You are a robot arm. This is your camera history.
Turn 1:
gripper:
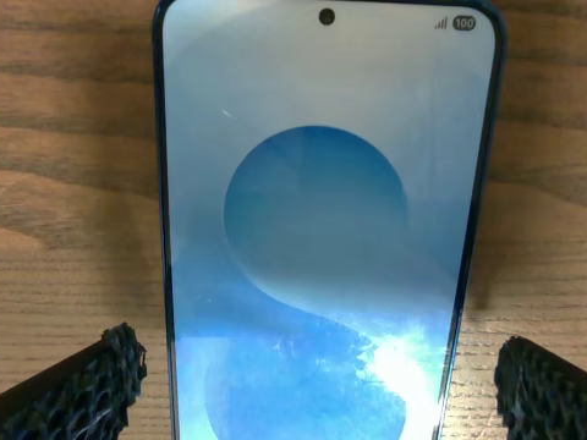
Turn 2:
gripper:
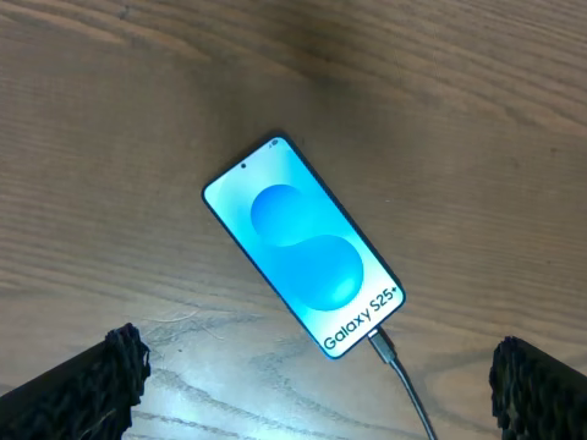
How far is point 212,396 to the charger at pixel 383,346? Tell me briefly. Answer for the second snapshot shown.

The Euclidean distance from point 212,396 to the charger at pixel 383,346 measures 12.9 centimetres.

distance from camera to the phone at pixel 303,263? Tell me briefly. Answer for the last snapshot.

The camera is separated from the phone at pixel 303,263 by 28.6 centimetres.

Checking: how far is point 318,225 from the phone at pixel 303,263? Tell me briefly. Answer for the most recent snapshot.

A string stretched from point 318,225 to the phone at pixel 303,263 would measure 2.9 centimetres.

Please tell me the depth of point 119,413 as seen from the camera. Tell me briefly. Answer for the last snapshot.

The camera sees point 119,413 at a depth of 9.2 centimetres.

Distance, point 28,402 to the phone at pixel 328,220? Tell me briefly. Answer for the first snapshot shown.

A straight line from point 28,402 to the phone at pixel 328,220 would be 6.5 centimetres long.

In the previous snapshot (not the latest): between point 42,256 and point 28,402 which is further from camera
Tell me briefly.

Seen from the camera, of point 42,256 and point 28,402 the further one is point 42,256.

